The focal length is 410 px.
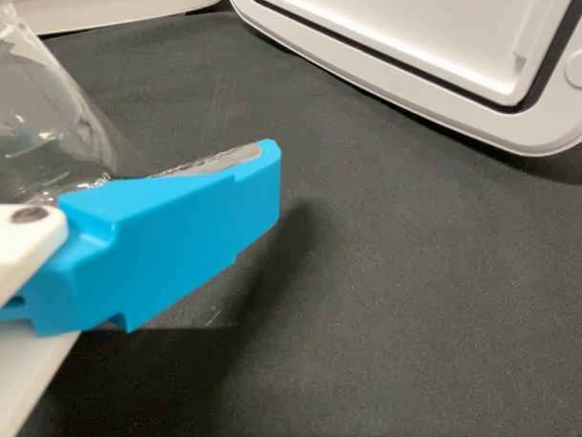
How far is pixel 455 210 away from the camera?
0.205 meters

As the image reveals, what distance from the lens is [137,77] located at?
28.3cm

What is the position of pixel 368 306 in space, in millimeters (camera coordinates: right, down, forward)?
(32, 36, 171)

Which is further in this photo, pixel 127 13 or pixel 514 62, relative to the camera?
pixel 127 13

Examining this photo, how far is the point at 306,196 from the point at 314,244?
0.031 m

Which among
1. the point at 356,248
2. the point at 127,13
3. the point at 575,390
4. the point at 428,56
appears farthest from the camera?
the point at 127,13

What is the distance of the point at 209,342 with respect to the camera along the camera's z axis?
0.161 metres

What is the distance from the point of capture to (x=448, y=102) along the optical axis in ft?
0.737

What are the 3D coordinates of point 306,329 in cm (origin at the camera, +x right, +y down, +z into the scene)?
(0.6, 4.4, 16.4)

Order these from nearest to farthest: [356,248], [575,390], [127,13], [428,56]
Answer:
1. [575,390]
2. [356,248]
3. [428,56]
4. [127,13]

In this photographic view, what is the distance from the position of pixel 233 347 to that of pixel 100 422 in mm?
50

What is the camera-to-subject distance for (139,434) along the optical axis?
140 mm

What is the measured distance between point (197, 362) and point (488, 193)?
16.0 centimetres

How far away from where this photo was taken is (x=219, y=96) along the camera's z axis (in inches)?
10.59

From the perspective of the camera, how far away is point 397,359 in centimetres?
15.7

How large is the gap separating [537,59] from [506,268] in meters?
0.091

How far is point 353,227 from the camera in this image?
0.651ft

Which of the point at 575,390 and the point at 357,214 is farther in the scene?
the point at 357,214

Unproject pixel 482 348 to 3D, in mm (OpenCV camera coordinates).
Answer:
(72, 49, 160)

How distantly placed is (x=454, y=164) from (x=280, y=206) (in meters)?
0.097

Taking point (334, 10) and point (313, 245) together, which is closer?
point (313, 245)

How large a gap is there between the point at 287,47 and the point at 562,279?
0.230 m

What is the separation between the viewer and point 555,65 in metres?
0.179
